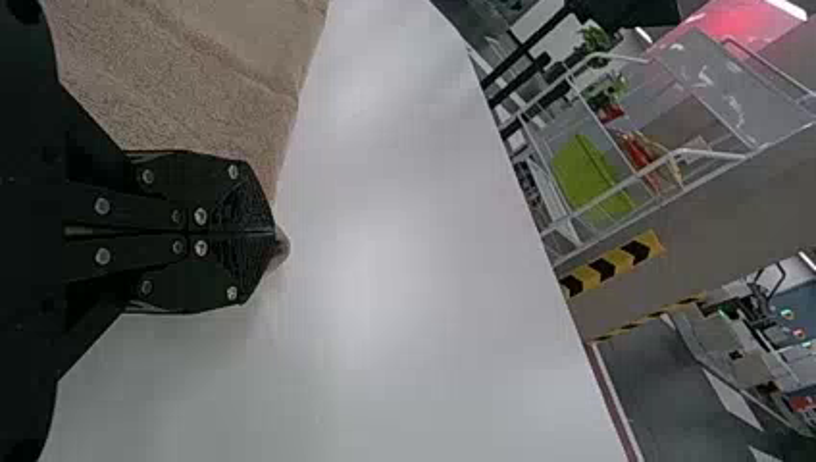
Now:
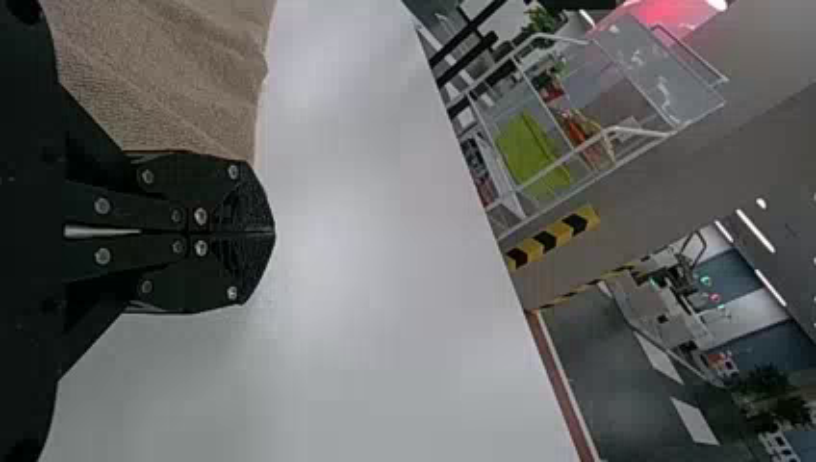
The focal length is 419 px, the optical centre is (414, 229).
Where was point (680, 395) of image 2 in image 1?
[760, 445]
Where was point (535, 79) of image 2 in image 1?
[592, 100]
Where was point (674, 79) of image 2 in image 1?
[750, 96]
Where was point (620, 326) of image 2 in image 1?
[687, 362]
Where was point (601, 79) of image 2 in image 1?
[663, 98]
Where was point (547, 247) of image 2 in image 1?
[604, 275]
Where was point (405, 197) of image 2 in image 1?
[456, 233]
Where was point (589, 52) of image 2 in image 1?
[651, 70]
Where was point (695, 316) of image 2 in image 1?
[774, 353]
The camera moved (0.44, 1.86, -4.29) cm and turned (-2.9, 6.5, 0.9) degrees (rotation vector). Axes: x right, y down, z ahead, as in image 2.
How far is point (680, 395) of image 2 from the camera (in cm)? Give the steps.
In image 1: (760, 445)
Lens distortion: small
With the camera's turn undone = (760, 445) rotated by (2.9, -6.5, -0.9) degrees = (683, 399)
Parallax in y = 399 − 395 = 4 px, too small to triangulate
Depth by eye ≈ 581.6 cm
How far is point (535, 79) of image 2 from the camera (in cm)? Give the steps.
In image 1: (592, 100)
Lens distortion: small
With the camera's turn undone = (592, 100) rotated by (2.9, -6.5, -0.9) degrees = (539, 80)
Parallax in x = 539 − 535 = 4 px, too small to triangulate
Depth by eye ≈ 198.8 cm
